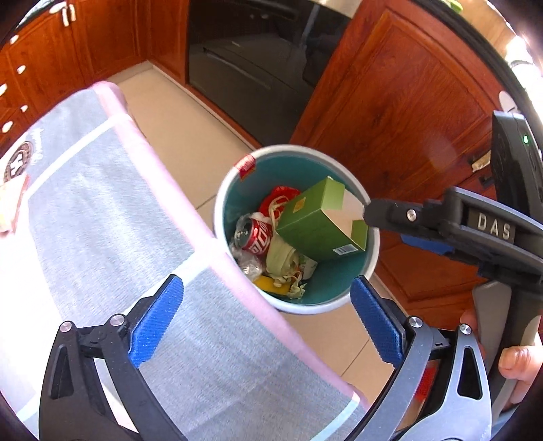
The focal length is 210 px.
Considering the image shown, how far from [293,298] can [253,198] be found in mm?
182

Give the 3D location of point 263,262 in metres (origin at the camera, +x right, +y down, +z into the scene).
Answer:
(-0.003, 0.070, 0.346)

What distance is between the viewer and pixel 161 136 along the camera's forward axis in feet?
2.42

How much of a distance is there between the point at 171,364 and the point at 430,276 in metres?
0.66

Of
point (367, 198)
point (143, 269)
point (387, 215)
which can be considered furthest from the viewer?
point (367, 198)

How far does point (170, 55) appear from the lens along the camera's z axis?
67.5 centimetres

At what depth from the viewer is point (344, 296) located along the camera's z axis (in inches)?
9.03

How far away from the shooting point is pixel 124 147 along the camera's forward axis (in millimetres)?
176

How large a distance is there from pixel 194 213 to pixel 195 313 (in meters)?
0.09

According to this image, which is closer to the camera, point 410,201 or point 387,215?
point 387,215

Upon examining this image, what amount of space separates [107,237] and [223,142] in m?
0.72

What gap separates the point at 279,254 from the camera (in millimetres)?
317

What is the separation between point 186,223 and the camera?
6.58 inches

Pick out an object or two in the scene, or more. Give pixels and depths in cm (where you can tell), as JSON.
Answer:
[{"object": "red label", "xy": [245, 166], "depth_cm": 26.6}, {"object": "flat packet", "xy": [12, 203]}, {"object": "green carton", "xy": [315, 223], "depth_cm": 25.2}, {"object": "red can", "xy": [259, 235], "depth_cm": 33.1}, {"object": "bin", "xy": [373, 251], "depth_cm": 26.1}, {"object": "tiled floor", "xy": [176, 122], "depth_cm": 78.0}]

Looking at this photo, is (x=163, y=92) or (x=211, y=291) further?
(x=163, y=92)

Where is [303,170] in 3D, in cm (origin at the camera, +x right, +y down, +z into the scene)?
(6.0, -8.1, 32.8)

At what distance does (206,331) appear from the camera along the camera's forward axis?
5.48 inches

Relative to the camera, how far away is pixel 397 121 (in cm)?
31.3
